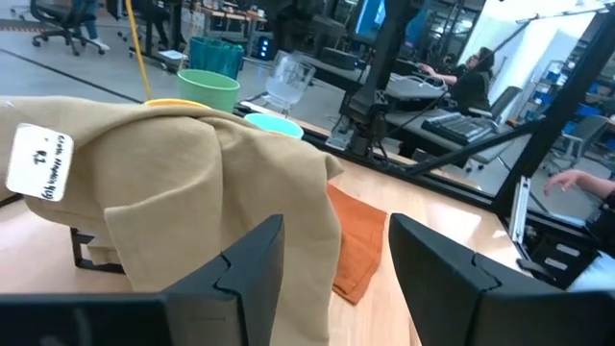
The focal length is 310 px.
Query: How far does the tan cloth at (183, 183) sit to either side of the jaws, in meters? Just the number. Count right as positive.
Result: -0.103
Query: How far back from the lens is the tan cloth at (183, 183), in meters? Just the number.
Result: 0.227
